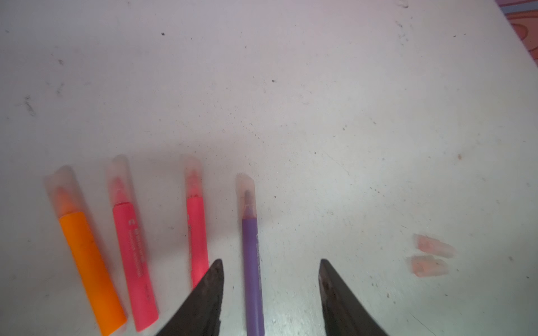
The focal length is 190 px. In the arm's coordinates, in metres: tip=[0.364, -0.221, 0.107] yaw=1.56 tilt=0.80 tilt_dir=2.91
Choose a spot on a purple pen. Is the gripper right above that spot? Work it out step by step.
Purple pen: at (252, 270)
Spot straight below the gripper: (249, 252)
Error right in the picture ≈ 0.003 m
Error up in the picture ≈ -0.015 m
Picture right, in the arm's axes = (cos(yaw), sin(yaw)) = (cos(1.56), sin(1.56)) = (0.011, 1.000)
Picture up, in the arm's axes = (-sin(yaw), cos(yaw)) = (-1.000, 0.011)
Move = error right × picture right + error up × picture up = 0.003 × (0.011, 1.000) + (-0.015) × (-1.000, 0.011) = (0.015, 0.003) m
New position = tip + move = (0.364, -0.221) + (0.015, 0.003) = (0.379, -0.218) m
Distance to move = √(0.015² + 0.003²) = 0.015 m
Lined up (within 0.02 m)? 0.015 < 0.02, so yes
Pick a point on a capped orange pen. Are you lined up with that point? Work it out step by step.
Capped orange pen: at (87, 262)
Spot straight below the gripper: (249, 252)
Error right in the picture ≈ -0.127 m
Error up in the picture ≈ -0.004 m
Picture right, in the arm's axes = (cos(yaw), sin(yaw)) = (cos(1.56), sin(1.56)) = (0.011, 1.000)
Picture up, in the arm's axes = (-sin(yaw), cos(yaw)) = (-1.000, 0.011)
Move = error right × picture right + error up × picture up = -0.127 × (0.011, 1.000) + (-0.004) × (-1.000, 0.011) = (0.003, -0.127) m
New position = tip + move = (0.364, -0.221) + (0.003, -0.127) = (0.367, -0.348) m
Distance to move = √(0.003² + (-0.127)²) = 0.127 m
Lined up (within 0.02 m)? 0.127 ≥ 0.02, so no
